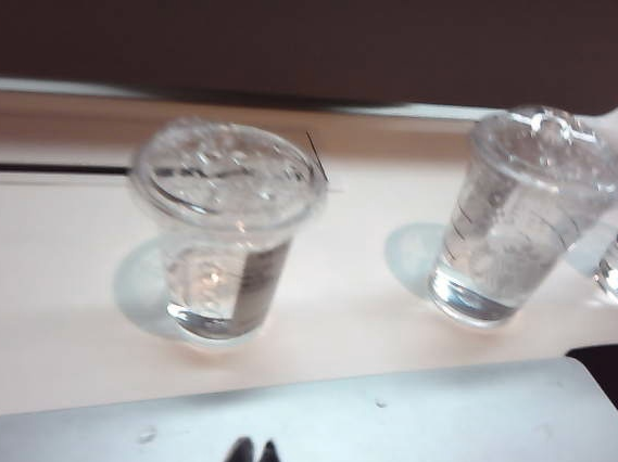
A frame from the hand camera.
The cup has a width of 8 cm.
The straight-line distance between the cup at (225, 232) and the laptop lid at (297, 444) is 10 cm.
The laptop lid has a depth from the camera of 23 cm.
